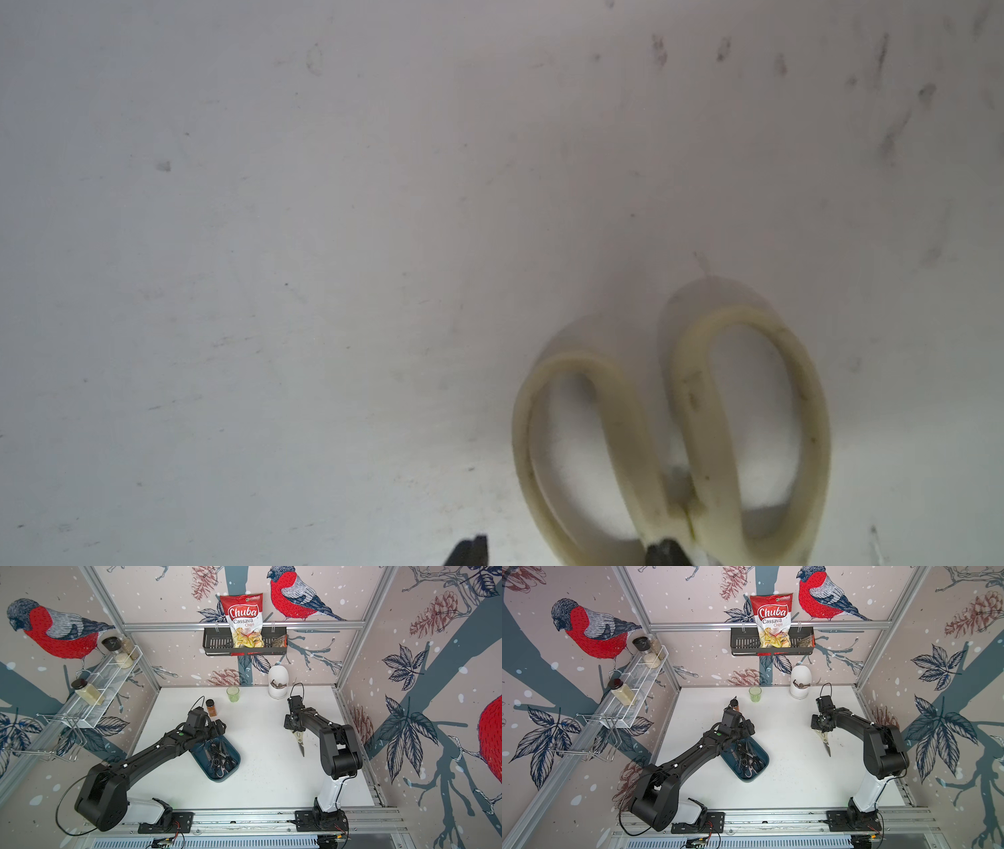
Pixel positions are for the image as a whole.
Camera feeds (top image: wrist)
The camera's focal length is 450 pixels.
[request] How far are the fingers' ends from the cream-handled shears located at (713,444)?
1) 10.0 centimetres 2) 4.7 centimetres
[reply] 2) 4.7 centimetres
